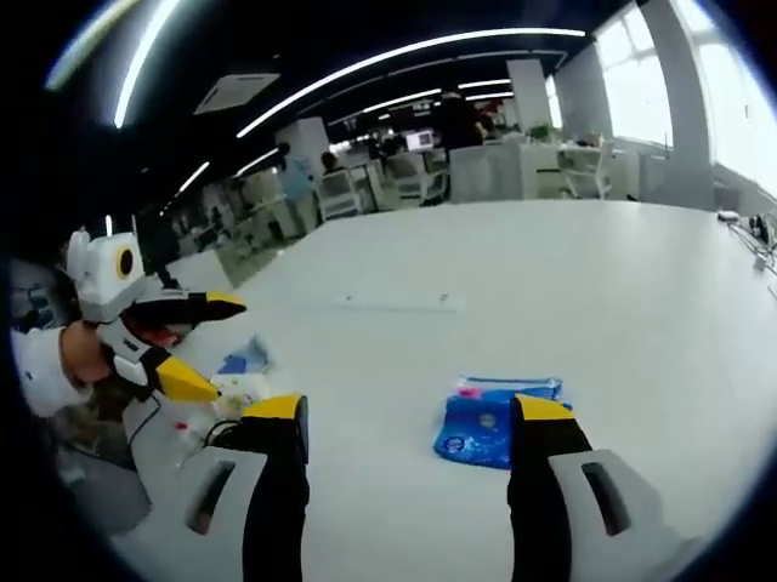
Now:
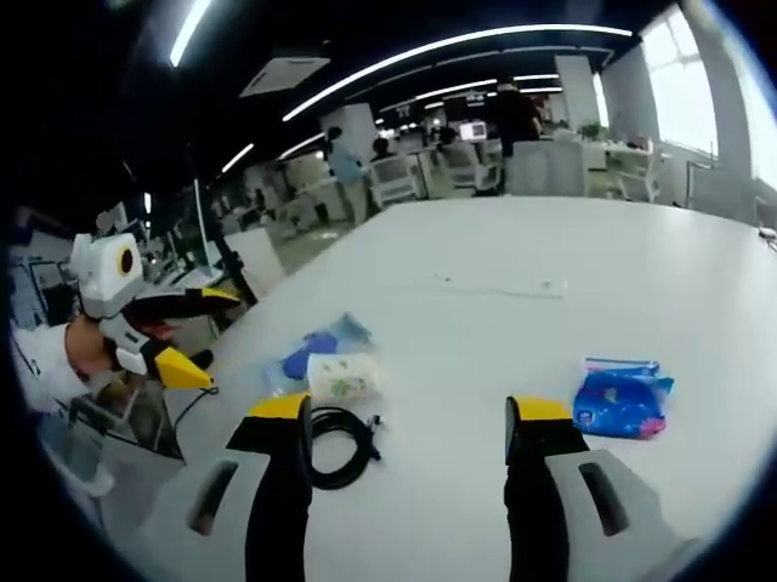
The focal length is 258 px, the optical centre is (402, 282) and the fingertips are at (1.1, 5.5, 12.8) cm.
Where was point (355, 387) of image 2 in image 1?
[245, 403]
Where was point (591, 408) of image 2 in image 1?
[464, 434]
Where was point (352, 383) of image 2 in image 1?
[243, 399]
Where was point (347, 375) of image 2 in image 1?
[240, 392]
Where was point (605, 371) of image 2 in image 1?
[479, 394]
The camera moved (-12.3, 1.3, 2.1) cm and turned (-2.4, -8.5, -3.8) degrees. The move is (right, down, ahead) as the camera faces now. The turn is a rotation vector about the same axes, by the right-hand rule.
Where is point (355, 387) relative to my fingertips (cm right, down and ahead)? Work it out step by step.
Match in image 1: (245, 403)
Lens distortion: too large to triangulate
Estimated depth ~ 29.4 cm
Right of the camera ~ -5.9 cm
Down from the camera ~ 13.0 cm
Offset = (right, down, depth) - fingertips = (-5.9, 13.0, 29.4) - (1.1, 5.5, 12.8) = (-7.0, 7.5, 16.6) cm
Between the fingers? no
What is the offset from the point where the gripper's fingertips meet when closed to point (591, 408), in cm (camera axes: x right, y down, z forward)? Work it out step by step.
Match in image 1: (464, 434)
Lens distortion: too large to triangulate
Estimated depth ~ 20.1 cm
Right of the camera ~ 20.9 cm
Down from the camera ~ 14.0 cm
Offset = (right, down, depth) - fingertips = (20.9, 14.0, 20.1) - (1.1, 5.5, 12.8) = (19.8, 8.5, 7.3) cm
Between the fingers? no
